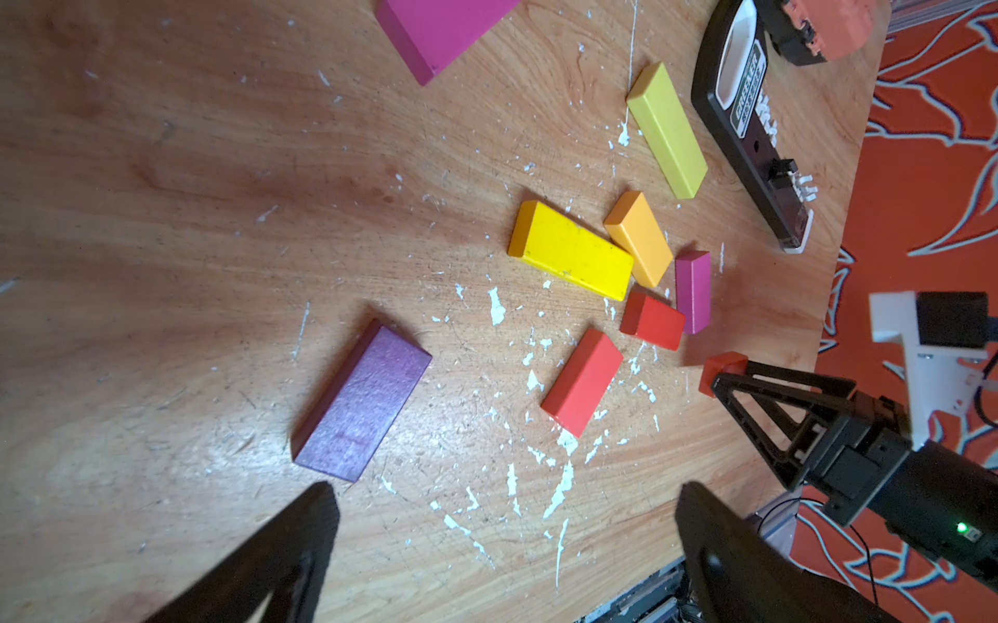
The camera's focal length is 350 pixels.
<question>What side-to-side motion aligns the claw with the purple block @ (363,402)? [cm]</question>
<answer>5.8 cm to the left</answer>
<question>How far is the purple block @ (363,402) beyond where the jaws currently end, along the gripper axis? [cm]</question>
<answer>4.9 cm</answer>
